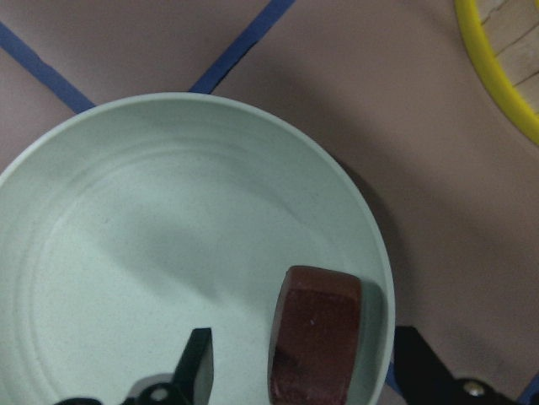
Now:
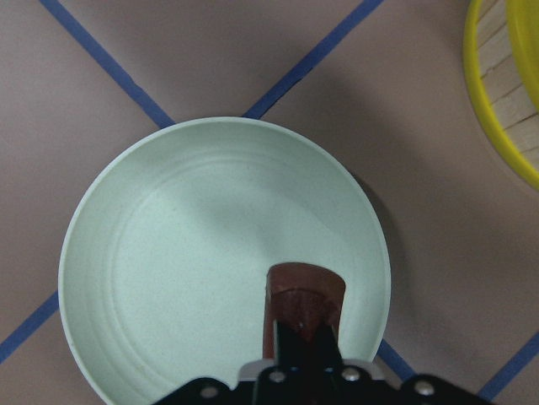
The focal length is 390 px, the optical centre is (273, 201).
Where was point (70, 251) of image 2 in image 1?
out of view
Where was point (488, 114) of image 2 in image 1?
[493, 68]
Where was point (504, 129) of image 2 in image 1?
[515, 85]
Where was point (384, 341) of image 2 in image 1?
[392, 363]
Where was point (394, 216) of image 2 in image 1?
[388, 205]
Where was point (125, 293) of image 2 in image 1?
[49, 336]
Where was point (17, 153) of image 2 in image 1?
out of view
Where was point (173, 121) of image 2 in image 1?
[97, 106]
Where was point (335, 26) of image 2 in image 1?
out of view
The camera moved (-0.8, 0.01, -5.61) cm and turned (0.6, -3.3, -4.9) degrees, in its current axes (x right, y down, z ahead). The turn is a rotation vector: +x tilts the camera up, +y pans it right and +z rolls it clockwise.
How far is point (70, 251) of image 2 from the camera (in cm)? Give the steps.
Same point in image 1: out of view, so can't triangulate
Depth by eye ≈ 23.4 cm
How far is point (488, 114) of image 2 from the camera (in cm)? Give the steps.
Same point in image 1: (493, 68)
Lens distortion: small
With the camera's turn undone = (493, 68) rotated by (-0.6, 3.3, 4.9) degrees = (534, 89)
Shift in x = 534 − 488 = 46 px
Pixels from centre = 534 − 273 = 261 px
Depth = (focal length × move right − pixels from centre × move ahead) / shift = (390 × (-0.8) − 261 × (-5.61)) / 46 = (-312 − (-1464.21)) / 46 = 1152.21 / 46 = 25.0 cm
